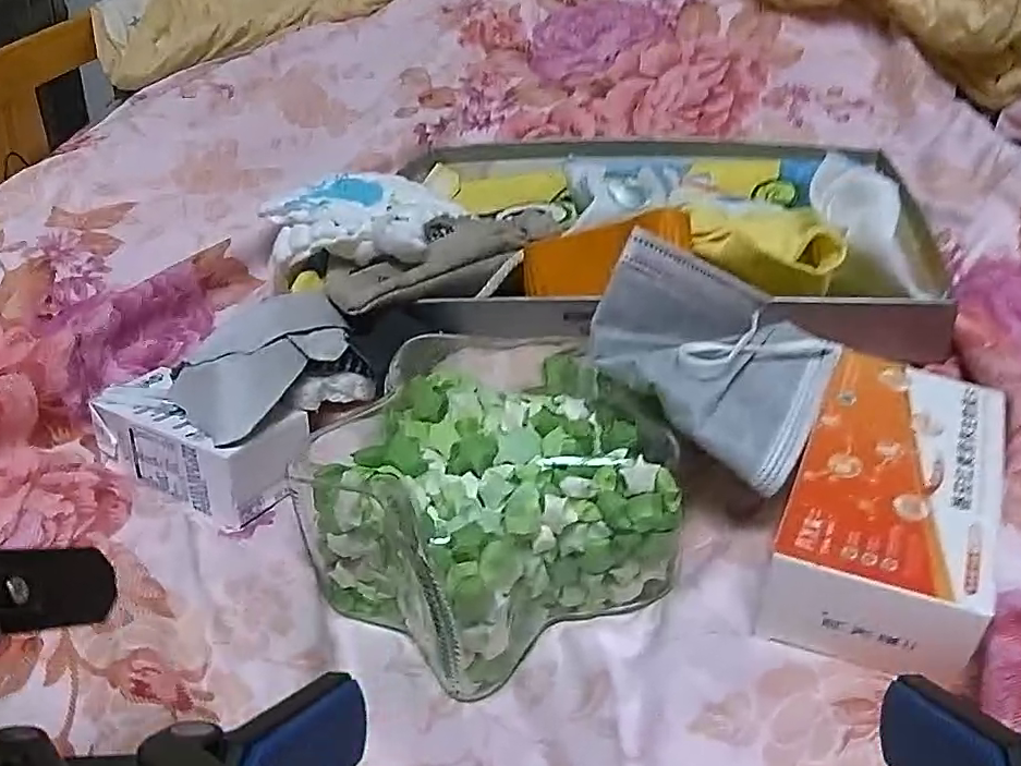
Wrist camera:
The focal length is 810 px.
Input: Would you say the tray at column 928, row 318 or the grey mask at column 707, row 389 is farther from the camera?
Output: The tray, it's more distant.
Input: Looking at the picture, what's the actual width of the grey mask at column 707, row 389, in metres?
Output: Maybe 0.091m.
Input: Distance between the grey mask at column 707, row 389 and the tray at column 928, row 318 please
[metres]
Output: Roughly 0.146m.
